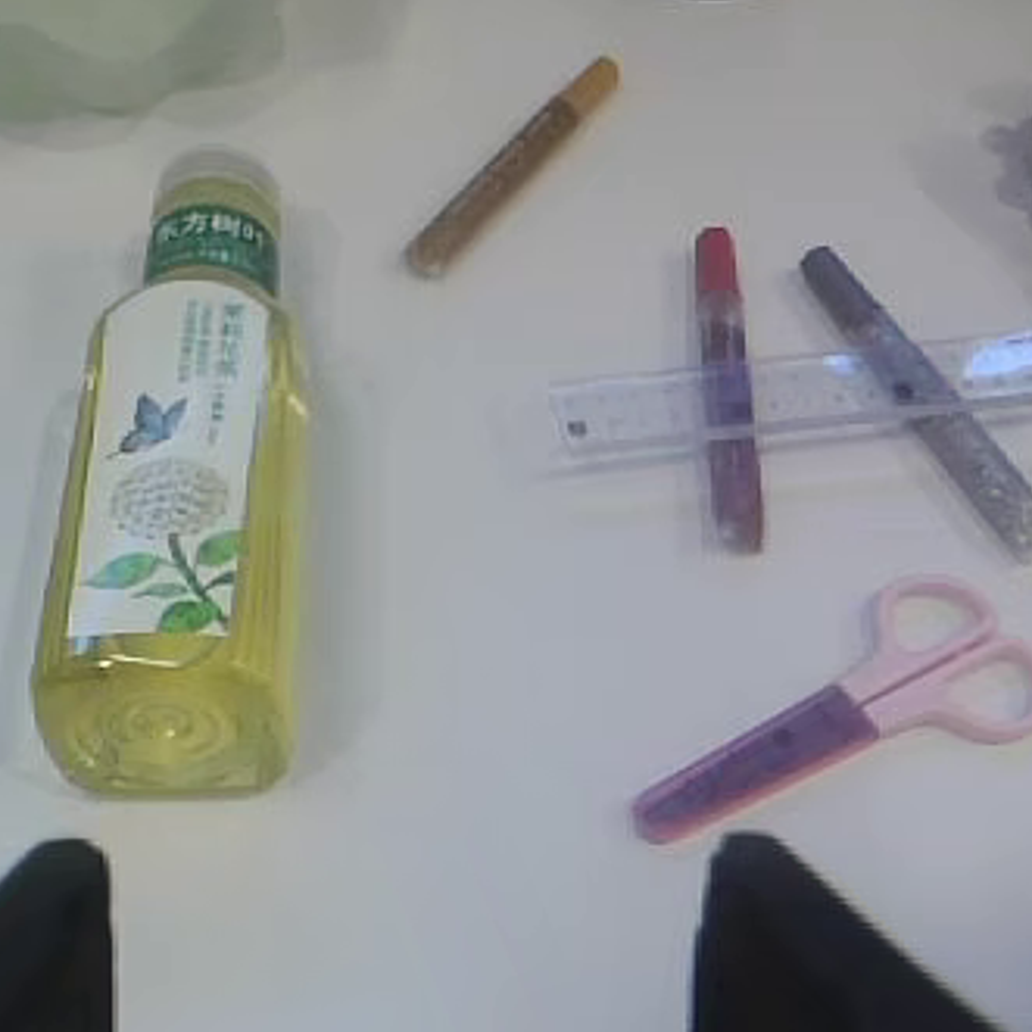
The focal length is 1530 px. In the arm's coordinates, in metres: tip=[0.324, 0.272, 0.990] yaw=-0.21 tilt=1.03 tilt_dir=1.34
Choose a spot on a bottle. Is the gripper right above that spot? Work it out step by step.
Bottle: pixel (176, 512)
Going straight down, the gripper lands: below the image
Error right in the image ≈ -0.046 m
Error up in the image ≈ 0.181 m
Image right, in the arm's axes = (cos(yaw), sin(yaw)) = (cos(-0.21), sin(-0.21)) = (0.978, -0.208)
Image up, in the arm's axes = (-sin(yaw), cos(yaw)) = (0.208, 0.978)
Move = error right × image right + error up × image up = -0.046 × (0.978, -0.208) + 0.181 × (0.208, 0.978) = (-0.007, 0.187) m
New position = tip + move = (0.324, 0.272) + (-0.007, 0.187) = (0.317, 0.459) m
Distance to move = √((-0.007)² + 0.187²) = 0.187 m
Lined up (within 0.02 m)? 0.187 ≥ 0.02, so no
